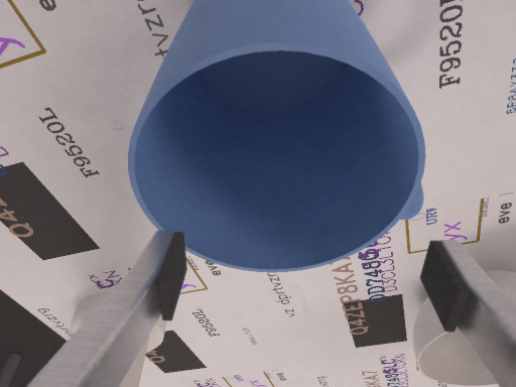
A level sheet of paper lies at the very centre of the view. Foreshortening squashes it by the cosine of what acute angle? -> About 43°.
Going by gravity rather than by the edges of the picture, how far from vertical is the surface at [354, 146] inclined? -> About 1°.
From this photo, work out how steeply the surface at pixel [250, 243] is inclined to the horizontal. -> About 90°.
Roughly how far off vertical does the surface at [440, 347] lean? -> About 27°.
